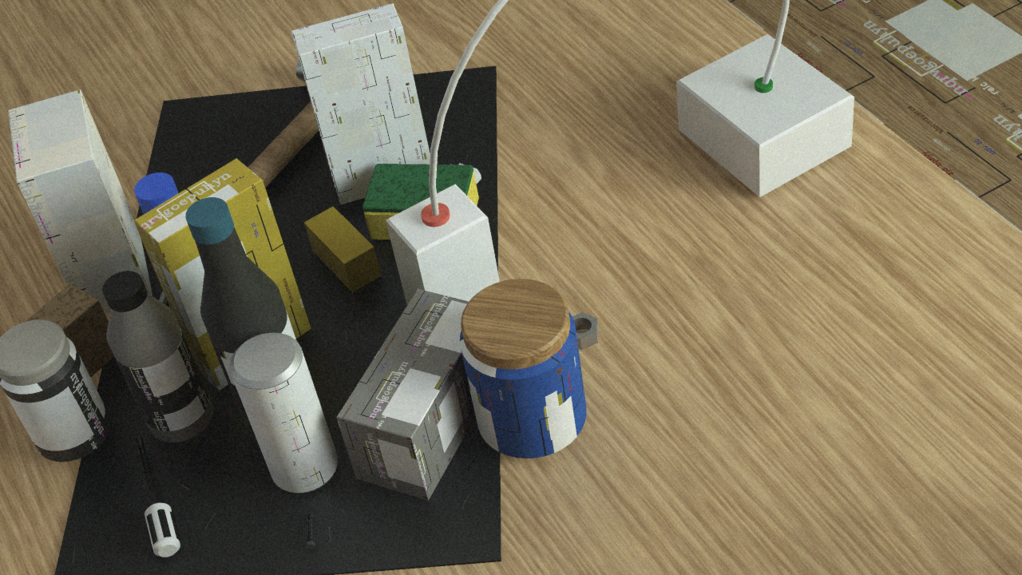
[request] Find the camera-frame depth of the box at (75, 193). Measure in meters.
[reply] About 1.22 metres
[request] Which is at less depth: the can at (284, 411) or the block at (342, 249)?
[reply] The can
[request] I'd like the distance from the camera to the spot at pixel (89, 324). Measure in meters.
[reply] About 1.24 metres
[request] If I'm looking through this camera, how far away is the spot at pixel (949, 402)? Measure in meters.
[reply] About 1.14 metres
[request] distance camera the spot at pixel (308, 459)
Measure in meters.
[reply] About 1.13 metres
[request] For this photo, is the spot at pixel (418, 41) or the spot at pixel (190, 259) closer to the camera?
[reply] The spot at pixel (190, 259)
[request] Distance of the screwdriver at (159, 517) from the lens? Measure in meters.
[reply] About 1.13 metres
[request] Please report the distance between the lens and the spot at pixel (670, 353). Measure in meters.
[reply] About 1.21 metres
